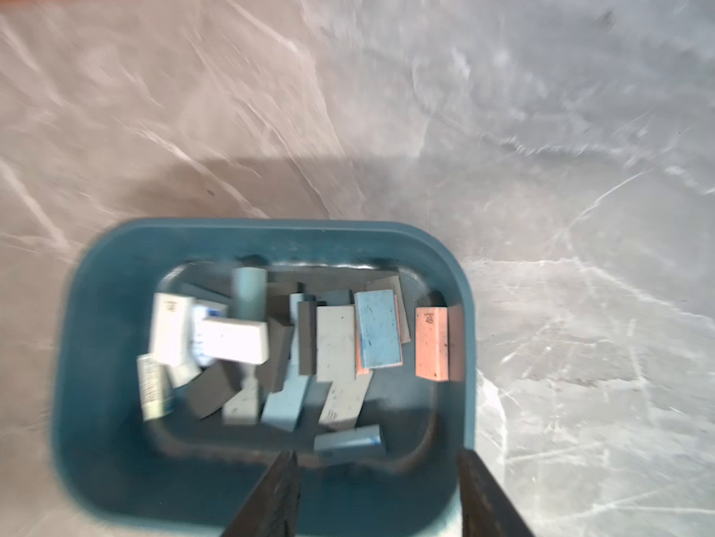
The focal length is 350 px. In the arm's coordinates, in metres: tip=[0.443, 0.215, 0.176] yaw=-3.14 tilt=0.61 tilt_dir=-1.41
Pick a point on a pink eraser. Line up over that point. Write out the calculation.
Pink eraser: pixel (431, 344)
Going straight down, the gripper lands at: (403, 380)
Error right in the image ≈ 0.019 m
Error up in the image ≈ 0.024 m
Image right, in the arm's axes = (cos(yaw), sin(yaw)) = (cos(-3.14), sin(-3.14)) = (-1.000, -0.002)
Image up, in the arm's axes = (-sin(yaw), cos(yaw)) = (0.002, -1.000)
Move = error right · image right + error up · image up = 0.019 · (-1.000, -0.002) + 0.024 · (0.002, -1.000) = (-0.019, -0.024) m
New position = tip + move = (0.443, 0.215) + (-0.019, -0.024) = (0.424, 0.191) m
Distance to move = √((-0.019)² + (-0.024)²) = 0.031 m
Lined up already (within 0.02 m)? 0.031 ≥ 0.02, so no
